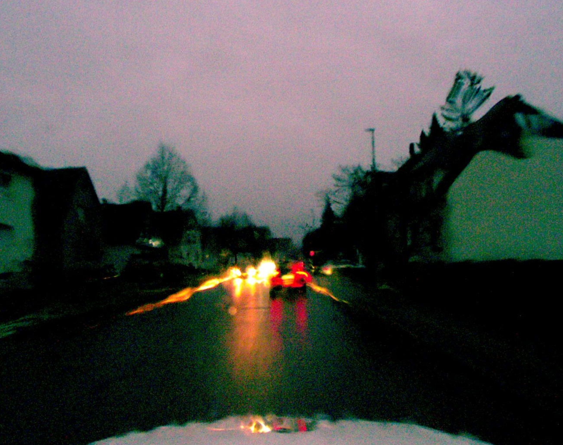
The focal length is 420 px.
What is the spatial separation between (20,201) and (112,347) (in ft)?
67.5

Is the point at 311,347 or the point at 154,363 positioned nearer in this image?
the point at 154,363

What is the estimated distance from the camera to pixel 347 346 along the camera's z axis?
742cm

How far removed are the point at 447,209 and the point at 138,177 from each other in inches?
854

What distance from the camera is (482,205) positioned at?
72.0 feet

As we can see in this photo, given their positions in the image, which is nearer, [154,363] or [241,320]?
[154,363]

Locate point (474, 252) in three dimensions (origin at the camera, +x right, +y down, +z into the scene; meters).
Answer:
(9.92, 1.62, 21.79)

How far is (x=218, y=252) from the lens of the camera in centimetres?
6492

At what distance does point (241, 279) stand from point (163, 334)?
37398 millimetres

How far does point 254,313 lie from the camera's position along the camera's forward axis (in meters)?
12.1

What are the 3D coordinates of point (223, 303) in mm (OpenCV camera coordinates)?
(-2285, 3129, 16108)

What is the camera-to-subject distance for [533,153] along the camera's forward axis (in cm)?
2189

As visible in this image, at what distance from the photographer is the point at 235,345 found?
763cm

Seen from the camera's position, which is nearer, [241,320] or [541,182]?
[241,320]

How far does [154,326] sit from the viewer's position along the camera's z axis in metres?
10.4

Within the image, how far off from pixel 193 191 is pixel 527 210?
21527mm

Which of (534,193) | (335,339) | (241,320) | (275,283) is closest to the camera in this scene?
(335,339)

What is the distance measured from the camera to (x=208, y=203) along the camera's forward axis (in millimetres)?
32309

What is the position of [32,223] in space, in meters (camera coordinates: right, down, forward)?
(-14.87, 0.14, 25.04)

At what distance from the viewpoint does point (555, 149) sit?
21.9 meters

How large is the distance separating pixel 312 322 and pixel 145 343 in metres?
4.24

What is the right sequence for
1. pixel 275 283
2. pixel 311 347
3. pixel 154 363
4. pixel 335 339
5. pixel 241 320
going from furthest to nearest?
pixel 275 283
pixel 241 320
pixel 335 339
pixel 311 347
pixel 154 363

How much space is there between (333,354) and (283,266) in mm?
13263
